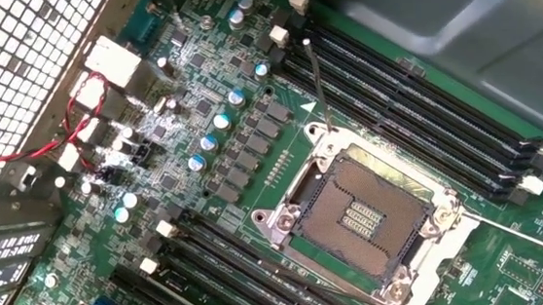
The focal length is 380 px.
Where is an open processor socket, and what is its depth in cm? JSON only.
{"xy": [362, 214], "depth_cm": 21.0}
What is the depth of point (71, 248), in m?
0.219
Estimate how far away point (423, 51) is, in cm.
20.3
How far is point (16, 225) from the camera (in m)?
0.181
